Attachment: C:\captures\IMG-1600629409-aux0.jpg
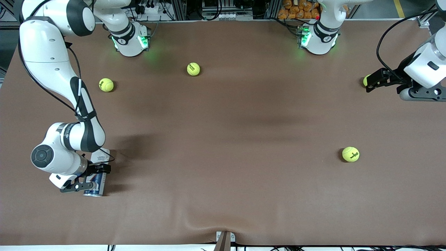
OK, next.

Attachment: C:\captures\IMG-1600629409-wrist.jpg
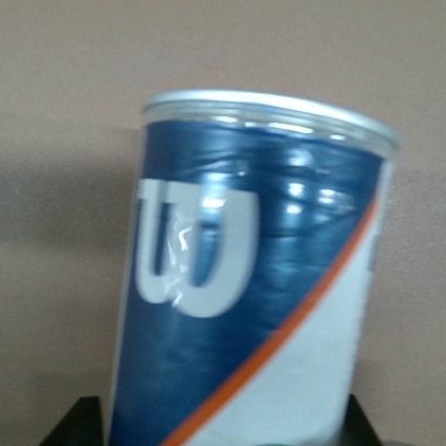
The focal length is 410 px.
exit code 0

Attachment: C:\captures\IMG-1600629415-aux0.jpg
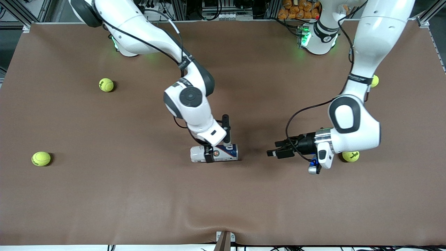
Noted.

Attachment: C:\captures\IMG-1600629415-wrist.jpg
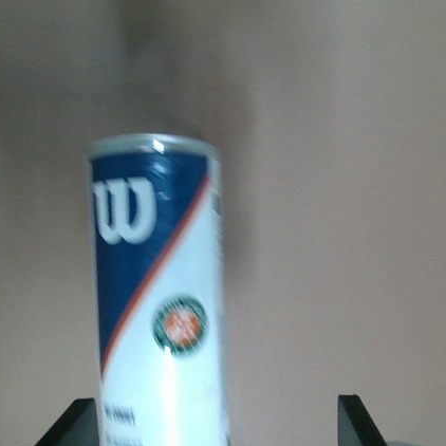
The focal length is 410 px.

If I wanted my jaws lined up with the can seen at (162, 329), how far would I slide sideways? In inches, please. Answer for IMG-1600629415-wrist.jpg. 1.0 left
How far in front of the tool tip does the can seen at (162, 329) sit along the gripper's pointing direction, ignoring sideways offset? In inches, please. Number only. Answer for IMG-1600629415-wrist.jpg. 0.9
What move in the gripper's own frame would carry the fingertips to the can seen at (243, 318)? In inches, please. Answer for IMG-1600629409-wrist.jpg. 0.4 right / 2.1 up / 2.6 back
